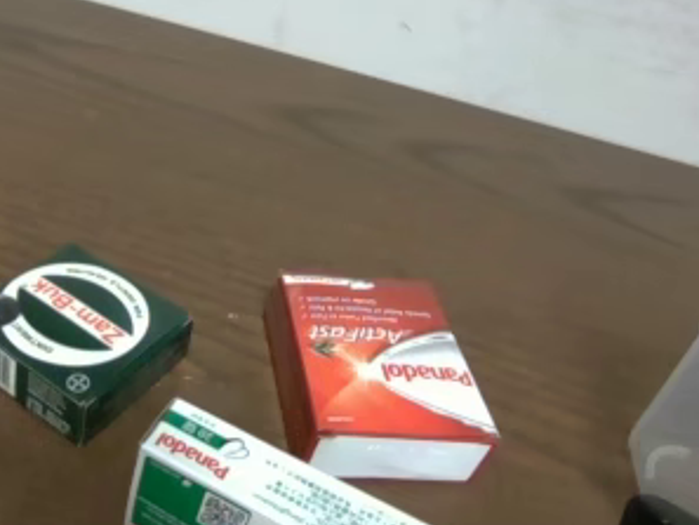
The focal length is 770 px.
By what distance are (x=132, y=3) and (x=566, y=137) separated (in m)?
0.34

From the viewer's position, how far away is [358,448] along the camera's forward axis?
0.28 m

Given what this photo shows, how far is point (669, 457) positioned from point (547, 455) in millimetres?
45

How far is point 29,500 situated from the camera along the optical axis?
0.24 metres

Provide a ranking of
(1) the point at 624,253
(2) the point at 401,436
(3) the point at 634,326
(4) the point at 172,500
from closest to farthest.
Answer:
(4) the point at 172,500, (2) the point at 401,436, (3) the point at 634,326, (1) the point at 624,253

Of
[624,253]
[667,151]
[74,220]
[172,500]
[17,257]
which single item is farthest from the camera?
[667,151]

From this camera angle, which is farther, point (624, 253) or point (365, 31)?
point (365, 31)

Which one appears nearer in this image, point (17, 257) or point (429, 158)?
point (17, 257)

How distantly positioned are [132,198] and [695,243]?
0.36 meters

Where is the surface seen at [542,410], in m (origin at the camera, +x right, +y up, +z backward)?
(0.083, -0.066, -0.353)

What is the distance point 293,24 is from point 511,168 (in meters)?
0.19

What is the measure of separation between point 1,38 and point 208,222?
231 millimetres

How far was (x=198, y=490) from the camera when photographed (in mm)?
210

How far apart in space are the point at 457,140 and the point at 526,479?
0.948 feet

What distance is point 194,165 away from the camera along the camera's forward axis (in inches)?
16.97

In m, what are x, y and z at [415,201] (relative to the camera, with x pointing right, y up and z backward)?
(0.037, 0.036, -0.468)

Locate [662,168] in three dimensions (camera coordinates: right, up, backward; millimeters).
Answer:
(228, 70, -606)

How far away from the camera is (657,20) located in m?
0.56

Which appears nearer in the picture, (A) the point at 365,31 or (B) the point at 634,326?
(B) the point at 634,326

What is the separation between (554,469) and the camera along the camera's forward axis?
32.6cm

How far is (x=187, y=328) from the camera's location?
30.1 centimetres

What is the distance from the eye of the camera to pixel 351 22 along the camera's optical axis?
1.879ft

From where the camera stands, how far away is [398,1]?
0.56 metres
